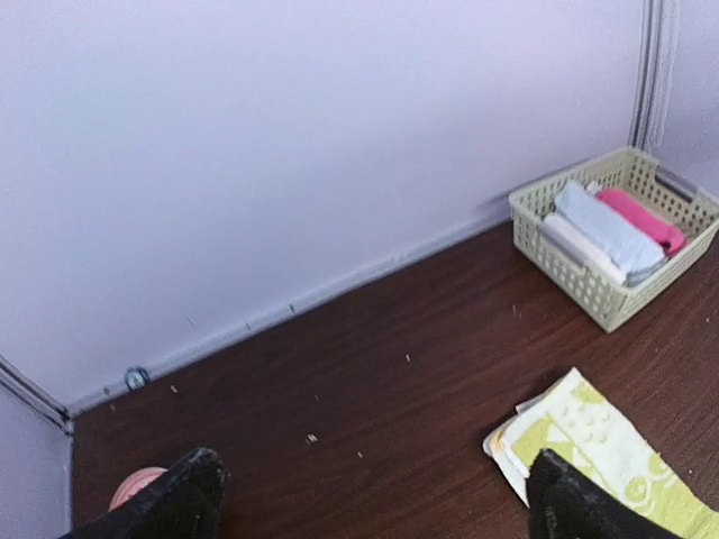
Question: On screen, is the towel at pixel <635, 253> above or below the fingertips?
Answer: above

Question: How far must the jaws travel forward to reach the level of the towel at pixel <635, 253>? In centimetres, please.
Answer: 28.5 centimetres

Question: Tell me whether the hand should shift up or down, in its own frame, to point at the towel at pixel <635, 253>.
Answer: down

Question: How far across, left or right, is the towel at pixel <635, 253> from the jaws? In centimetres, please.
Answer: 30.5 centimetres to the right

